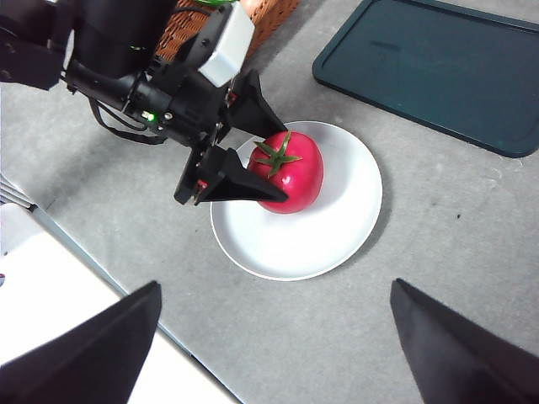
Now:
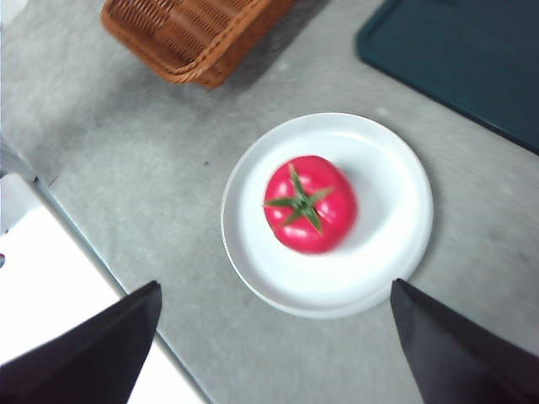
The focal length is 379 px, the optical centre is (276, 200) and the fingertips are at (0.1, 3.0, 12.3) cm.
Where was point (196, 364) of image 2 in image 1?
[195, 343]
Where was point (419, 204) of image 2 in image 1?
[371, 182]
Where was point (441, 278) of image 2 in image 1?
[395, 238]
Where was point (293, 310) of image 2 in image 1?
[278, 279]
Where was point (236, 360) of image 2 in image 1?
[230, 333]
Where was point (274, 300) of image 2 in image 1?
[262, 274]
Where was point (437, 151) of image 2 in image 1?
[384, 145]
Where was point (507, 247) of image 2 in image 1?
[444, 209]
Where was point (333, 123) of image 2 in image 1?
[300, 128]
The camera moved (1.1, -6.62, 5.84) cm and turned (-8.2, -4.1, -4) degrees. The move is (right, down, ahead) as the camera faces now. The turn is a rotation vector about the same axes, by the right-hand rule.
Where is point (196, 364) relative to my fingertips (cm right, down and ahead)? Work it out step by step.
In image 1: (195, 343)
Lens distortion: small
Corrected for the turn = (195, 343) rotated by (8.2, 4.1, 4) degrees = (218, 278)
Disparity in y = 278 − 364 = -86 px
Pixels from centre = 278 − 200 = 78 px
Depth = (focal length × move down − pixels from centre × move ahead) ÷ disparity = (379 × (-6.62) − 78 × 5.84) ÷ (-86) = (-2508.98 − 455.52) ÷ (-86) = -2964.5 ÷ (-86) = 34.5 cm
Right of the camera = (x − centre x) × depth ÷ focal length = (196 − 276) × 34.5 ÷ 379 = -7.3 cm
Down from the camera = (y − centre y) × depth ÷ focal length = (364 − 200) × 34.5 ÷ 379 = 14.9 cm
Offset = (right, down, depth) − fingertips = (-7.3, 14.9, 34.5) − (0.1, 3.0, 12.3) = (-7.4, 11.9, 22.2) cm
Between the fingers? no
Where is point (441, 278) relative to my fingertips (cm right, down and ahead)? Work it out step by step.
In image 1: (395, 238)
Lens distortion: small
Corrected for the turn = (395, 238) rotated by (8.2, 4.1, 4) degrees = (424, 193)
Disparity in y = 193 − 278 = -85 px
Pixels from centre = 193 − 200 = -7 px
Depth = (focal length × move down − pixels from centre × move ahead) ÷ disparity = (379 × (-6.62) − (-7) × 5.84) ÷ (-85) = (-2508.98 − (-40.88)) ÷ (-85) = -2468.1 ÷ (-85) = 29.0 cm
Right of the camera = (x − centre x) × depth ÷ focal length = (441 − 276) × 29.0 ÷ 379 = 12.6 cm
Down from the camera = (y − centre y) × depth ÷ focal length = (278 − 200) × 29.0 ÷ 379 = 6.0 cm
Offset = (right, down, depth) − fingertips = (12.6, 6.0, 29.0) − (0.1, 3.0, 12.3) = (12.5, 3.0, 16.7) cm
Between the fingers? no
